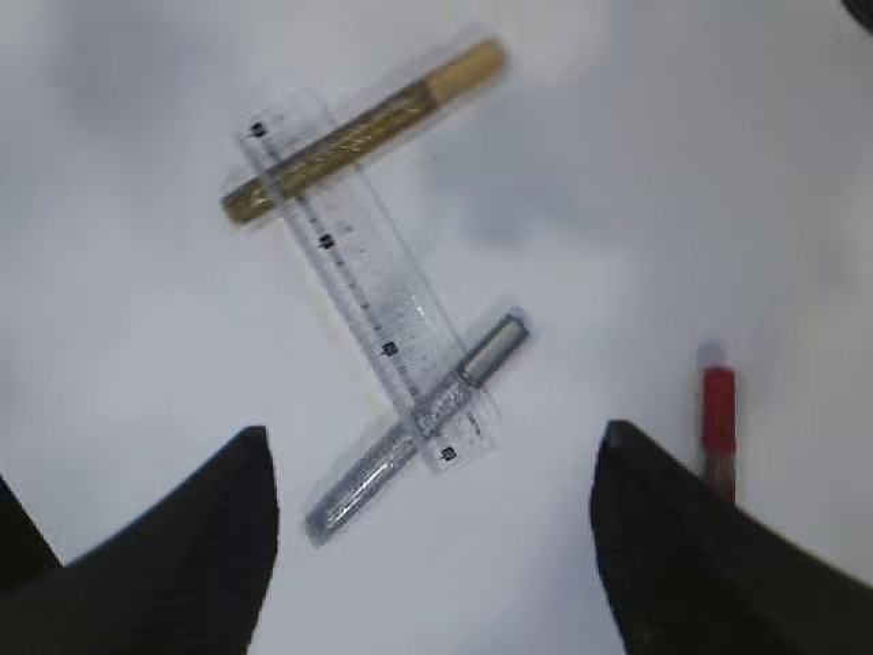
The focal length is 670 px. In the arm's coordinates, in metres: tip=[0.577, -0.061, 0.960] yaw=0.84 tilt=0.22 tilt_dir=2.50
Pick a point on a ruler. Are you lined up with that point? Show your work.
Ruler: pixel (371, 279)
Going straight down, the gripper lands at: (432, 280)
Offset right in the picture ~ -0.026 m
Offset up in the picture ~ -0.001 m
Picture right, in the arm's axes = (cos(yaw), sin(yaw)) = (cos(0.84), sin(0.84)) = (0.667, 0.745)
Picture up, in the arm's axes = (-sin(yaw), cos(yaw)) = (-0.745, 0.667)
Move = offset right * picture right + offset up * picture up = -0.026 * (0.667, 0.745) + (-0.001) * (-0.745, 0.667) = (-0.017, -0.020) m
Target = tip + move = (0.577, -0.061) + (-0.017, -0.020) = (0.560, -0.081) m
Length of the move = sqrt((-0.017)**2 + (-0.020)**2) = 0.026 m
Lined up (within 0.02 m)? 0.026 >= 0.02, so no
